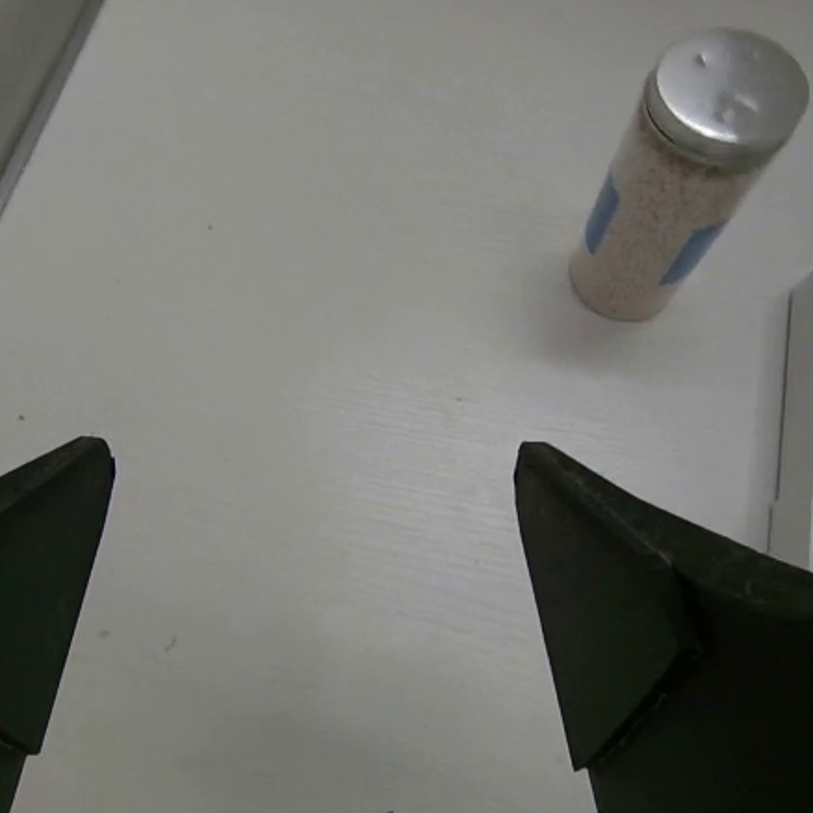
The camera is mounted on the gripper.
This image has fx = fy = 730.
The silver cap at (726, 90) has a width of 5.6 centimetres.
